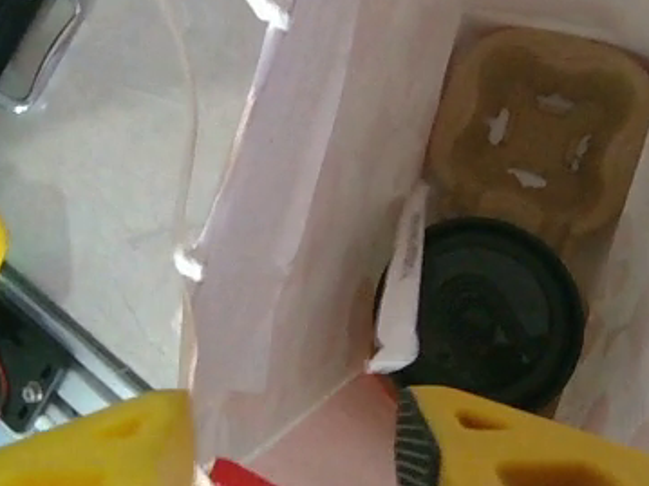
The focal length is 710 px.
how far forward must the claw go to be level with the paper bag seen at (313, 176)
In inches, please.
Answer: About 5.6 inches
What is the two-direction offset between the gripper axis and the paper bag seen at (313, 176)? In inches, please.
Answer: Right: 0.3 inches, down: 1.5 inches
